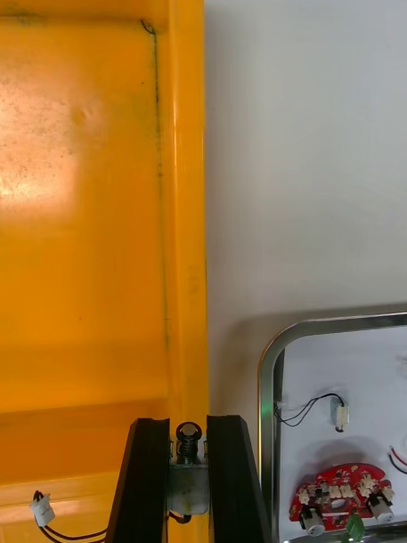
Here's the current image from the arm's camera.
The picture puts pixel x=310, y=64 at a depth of 237 mm.
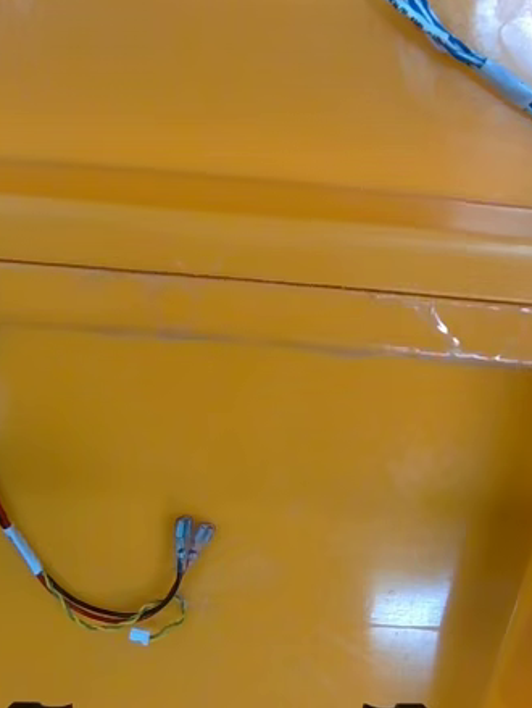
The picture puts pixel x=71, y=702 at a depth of 269 mm.
